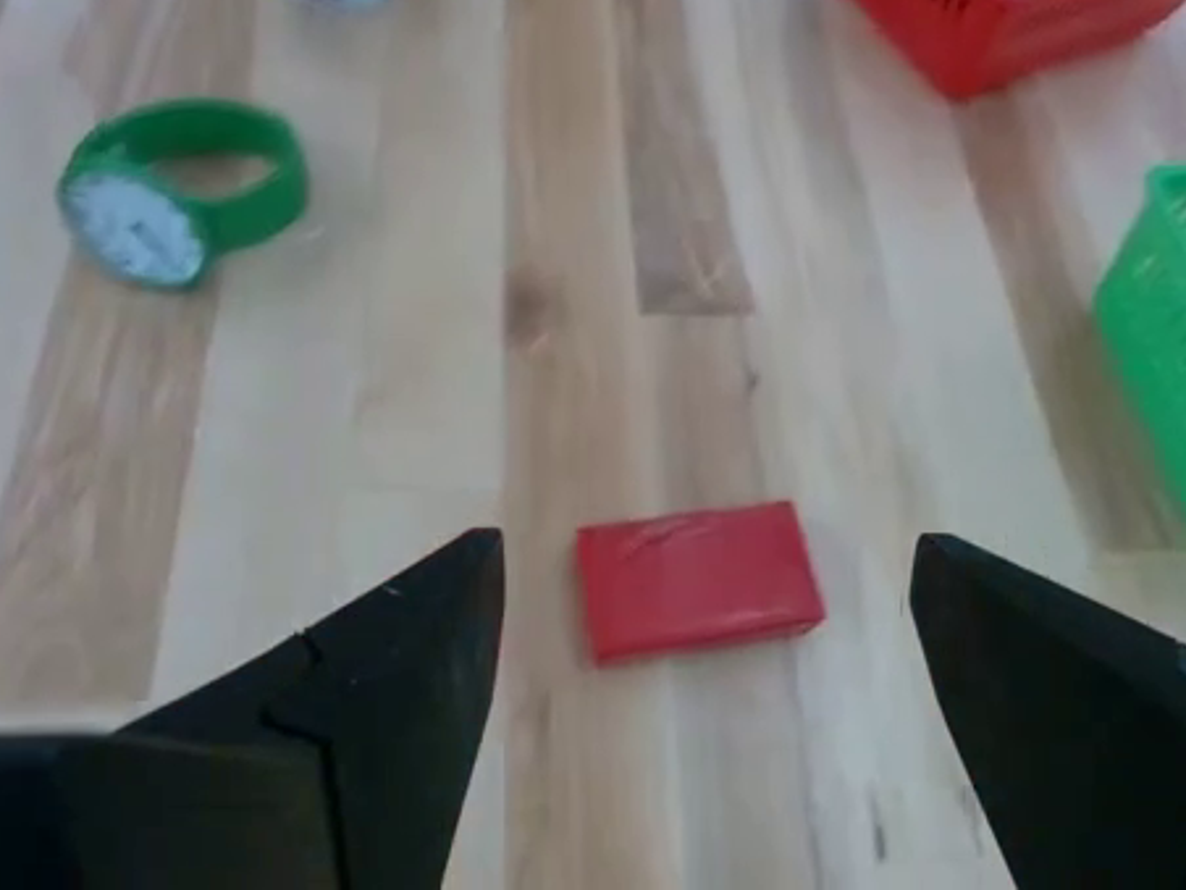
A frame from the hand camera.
Q1. Asked to hand over the left-hand one of the two as seen in the picture, which would you give, the small red block at (696,576) or the green wristwatch at (153,232)?
A1. The green wristwatch

Q2. If the image were flipped vertically, which would be further left, the small red block at (696,576) or the green wristwatch at (153,232)?
A2. The green wristwatch

Q3. Working up from the photo's lower edge, would the green wristwatch at (153,232) be met later than the small red block at (696,576)?
A3. Yes

Q4. If the picture were mirrored top-to-bottom, would the green wristwatch at (153,232) then sit nearer the top edge than the small red block at (696,576)?
A4. No

